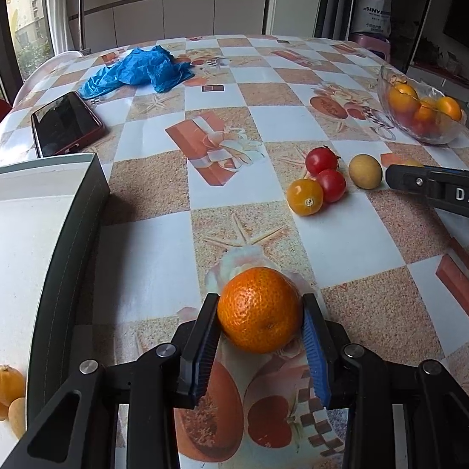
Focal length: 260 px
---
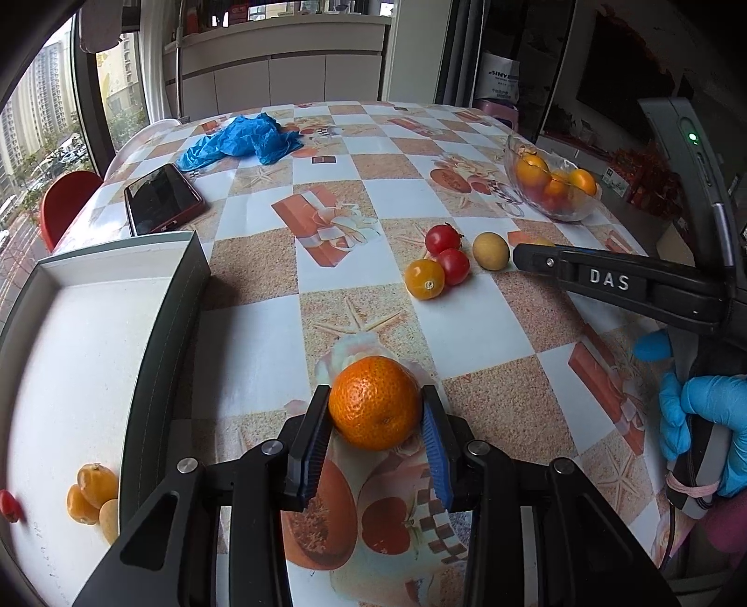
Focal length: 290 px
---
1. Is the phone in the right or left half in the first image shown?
Left.
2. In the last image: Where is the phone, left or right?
Left.
